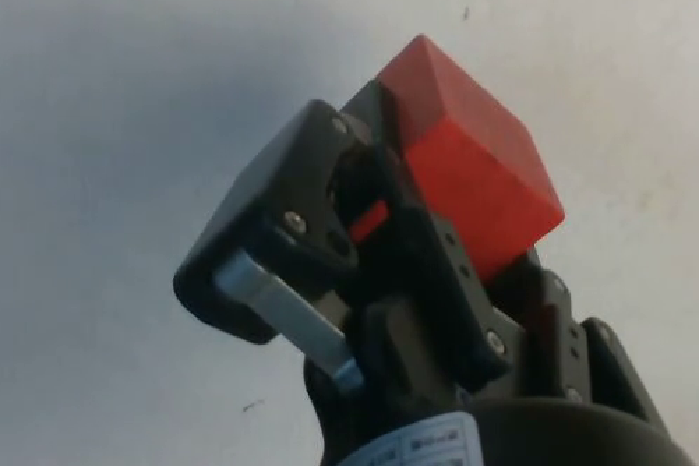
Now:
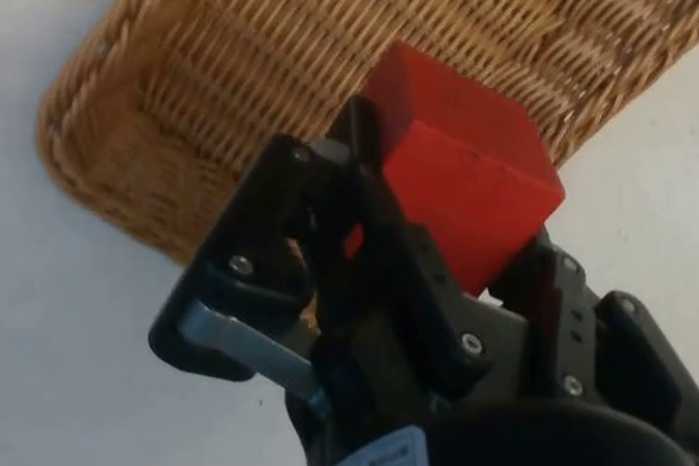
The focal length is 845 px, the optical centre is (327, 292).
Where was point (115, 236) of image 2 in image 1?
out of view
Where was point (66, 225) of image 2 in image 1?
out of view
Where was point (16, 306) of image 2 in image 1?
out of view
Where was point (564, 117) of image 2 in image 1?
out of view
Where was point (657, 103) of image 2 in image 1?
out of view
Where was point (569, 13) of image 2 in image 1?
out of view
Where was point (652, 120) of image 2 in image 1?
out of view
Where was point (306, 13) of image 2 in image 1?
out of view
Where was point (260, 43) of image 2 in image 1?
out of view
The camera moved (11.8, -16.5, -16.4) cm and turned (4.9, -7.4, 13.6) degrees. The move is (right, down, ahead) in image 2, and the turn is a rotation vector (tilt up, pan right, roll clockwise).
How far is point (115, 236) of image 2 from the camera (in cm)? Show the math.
Match in image 1: out of view, so can't triangulate
Depth by eye ≈ 44.1 cm
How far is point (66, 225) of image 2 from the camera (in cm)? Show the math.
Match in image 1: out of view, so can't triangulate
Depth by eye ≈ 43.5 cm
